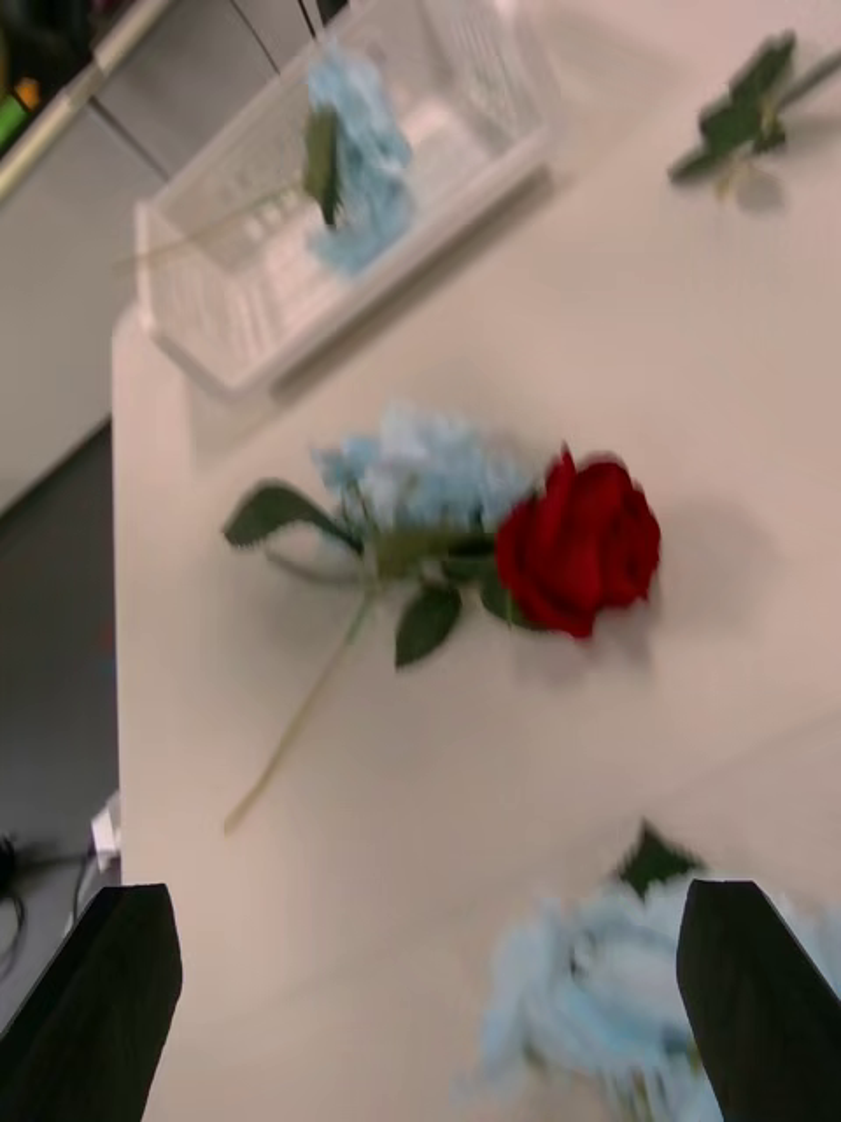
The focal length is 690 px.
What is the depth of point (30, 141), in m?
1.552
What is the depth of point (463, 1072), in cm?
29.6
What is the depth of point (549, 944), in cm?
23.5
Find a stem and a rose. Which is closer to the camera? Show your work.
Stem: at (363, 609), depth ≈ 45.0 cm
Rose: at (587, 539), depth ≈ 30.1 cm
Depths: 30.1 < 45.0
Answer: rose
